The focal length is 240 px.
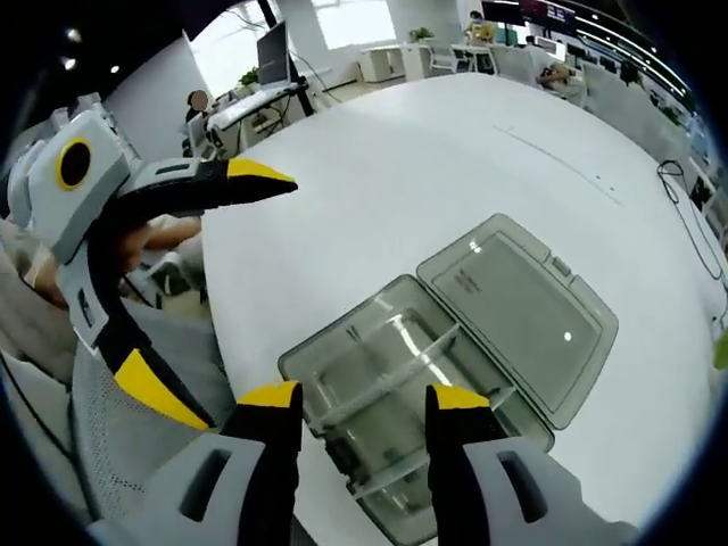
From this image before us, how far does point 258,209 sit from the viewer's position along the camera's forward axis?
34.8 cm

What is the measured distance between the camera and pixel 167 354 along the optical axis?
0.591ft

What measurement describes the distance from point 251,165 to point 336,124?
45.5 centimetres

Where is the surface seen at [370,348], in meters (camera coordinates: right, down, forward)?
(0.004, 0.058, 0.193)

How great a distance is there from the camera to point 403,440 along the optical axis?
0.147 metres

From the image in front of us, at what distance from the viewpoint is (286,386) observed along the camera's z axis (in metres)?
0.097

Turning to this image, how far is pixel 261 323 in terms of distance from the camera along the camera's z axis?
23.2 cm

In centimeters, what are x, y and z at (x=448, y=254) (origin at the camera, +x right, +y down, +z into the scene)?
(6.8, -2.0, 18.7)

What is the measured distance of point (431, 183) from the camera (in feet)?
0.946

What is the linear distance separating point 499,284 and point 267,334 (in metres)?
0.217

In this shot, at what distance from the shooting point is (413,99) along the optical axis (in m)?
0.506

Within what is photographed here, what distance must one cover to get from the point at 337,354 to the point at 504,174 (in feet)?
1.028

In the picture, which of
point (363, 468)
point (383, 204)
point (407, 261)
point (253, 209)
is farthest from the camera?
point (253, 209)

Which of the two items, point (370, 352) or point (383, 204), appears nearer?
point (370, 352)

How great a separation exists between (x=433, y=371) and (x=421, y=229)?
14.8cm

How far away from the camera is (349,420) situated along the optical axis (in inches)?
6.44

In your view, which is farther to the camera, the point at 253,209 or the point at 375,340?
the point at 253,209

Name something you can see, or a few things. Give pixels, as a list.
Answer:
- clear divider (390, 380)
